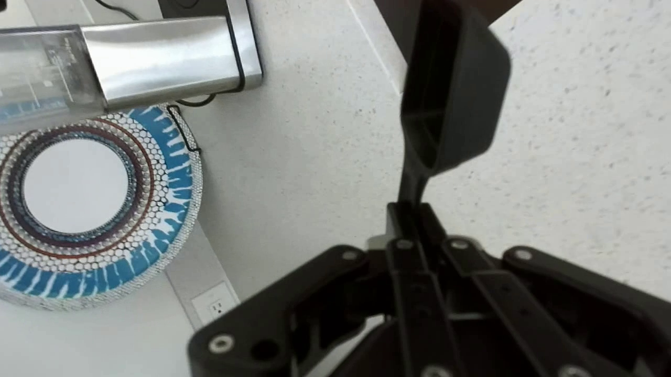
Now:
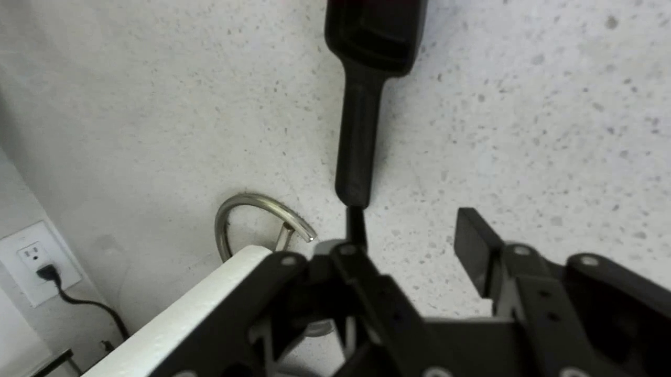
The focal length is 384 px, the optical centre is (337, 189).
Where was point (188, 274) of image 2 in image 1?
hidden
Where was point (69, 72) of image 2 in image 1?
[284, 168]
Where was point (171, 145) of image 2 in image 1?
[365, 217]
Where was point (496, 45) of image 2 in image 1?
[654, 144]
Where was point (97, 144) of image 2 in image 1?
[295, 218]
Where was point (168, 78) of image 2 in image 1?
[372, 170]
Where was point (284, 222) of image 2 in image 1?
hidden
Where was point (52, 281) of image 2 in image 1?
hidden
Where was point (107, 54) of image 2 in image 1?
[322, 155]
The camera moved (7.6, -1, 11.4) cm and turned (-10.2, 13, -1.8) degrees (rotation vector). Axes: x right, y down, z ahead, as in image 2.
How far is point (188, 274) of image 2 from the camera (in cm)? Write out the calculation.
In image 1: hidden, so can't triangulate
Depth by eye ≈ 44.5 cm
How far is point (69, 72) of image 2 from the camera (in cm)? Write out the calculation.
In image 1: (284, 168)
Lens distortion: small
Corrected for the turn = (284, 168) rotated by (10.2, -13, 1.8) degrees = (190, 91)
Parallax in x = 190 - 69 = 121 px
Pixels from centre = 190 - 337 = -147 px
Depth = (focal length × move right - pixels from centre × move ahead) / parallax = (384 × 7.6 - (-147) × 11.4) / 121 = (2918.4 - (-1675.8)) / 121 = 4594.2 / 121 = 38.0 cm
